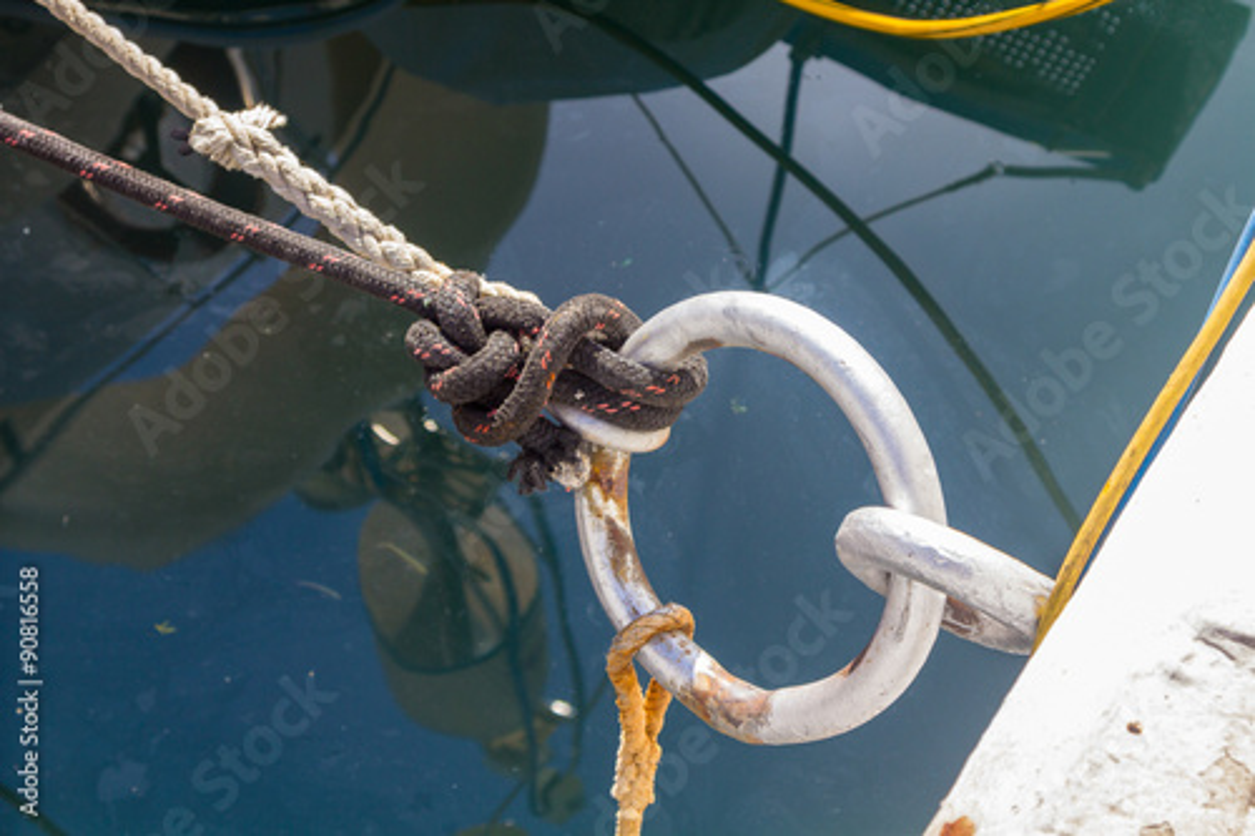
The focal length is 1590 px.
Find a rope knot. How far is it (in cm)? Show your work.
Location: (540, 372)
Opposite edges: (407, 340), (681, 407)
Size in pixels = sqrt((681 - 407)^2 + (407 - 340)^2) = 282 px
Physical size ≈ 13.0 cm
Distance from the camera = focal length * physical size / size in pixels = 1590 * 13.0 / 282 = 73.3 cm
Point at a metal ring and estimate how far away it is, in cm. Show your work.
Location: (897, 490)
Opposite edges: (756, 294), (791, 741)
Size in pixels = sqrt((791 - 756)^2 + (741 - 294)^2) = 448 px
Physical size ≈ 18.1 cm
Distance from the camera = focal length * physical size / size in pixels = 1590 * 18.1 / 448 = 64.2 cm
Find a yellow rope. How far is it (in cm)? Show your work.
Location: (638, 714)
Opposite edges: (626, 834), (653, 611)
Size in pixels = sqrt((653 - 626)^2 + (834 - 611)^2) = 225 px
Physical size ≈ 10.6 cm
Distance from the camera = focal length * physical size / size in pixels = 1590 * 10.6 / 225 = 74.9 cm
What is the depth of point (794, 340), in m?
0.64
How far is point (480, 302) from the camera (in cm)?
75.3
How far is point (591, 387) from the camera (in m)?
0.72
